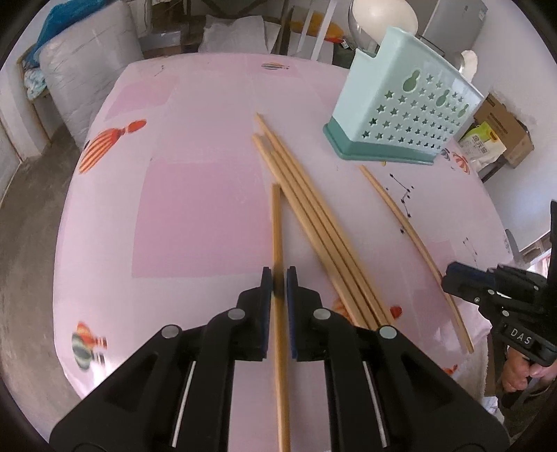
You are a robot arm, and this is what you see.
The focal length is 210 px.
Query: What depth would a depth sensor at the camera report for the point at column 375, row 177? Reply in plain English.
Result: The distance between the camera and the point at column 375, row 177 comes out to 0.204 metres.
Query: What depth would a depth sensor at the camera report for the point at column 355, row 341? Reply in plain English.
Result: The distance between the camera and the point at column 355, row 341 comes out to 0.062 metres.
Query: What depth would a depth sensor at the camera report for the point at column 237, row 306? Reply in plain English.
Result: The distance between the camera and the point at column 237, row 306 comes out to 0.087 metres.
Query: What depth would a depth sensor at the camera report for the point at column 366, row 294? Reply in plain English.
Result: The distance between the camera and the point at column 366, row 294 comes out to 0.132 metres.
